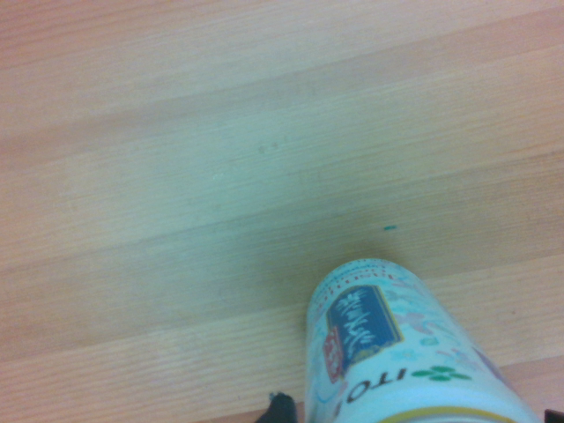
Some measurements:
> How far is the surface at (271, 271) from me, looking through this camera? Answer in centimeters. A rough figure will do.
23 cm.
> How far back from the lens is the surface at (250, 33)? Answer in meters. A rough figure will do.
0.23 m.
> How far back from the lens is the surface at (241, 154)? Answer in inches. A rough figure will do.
9 in.
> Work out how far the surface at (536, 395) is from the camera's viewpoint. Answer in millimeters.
227 mm.
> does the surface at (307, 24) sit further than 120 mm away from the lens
Yes.
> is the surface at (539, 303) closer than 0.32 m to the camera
Yes.
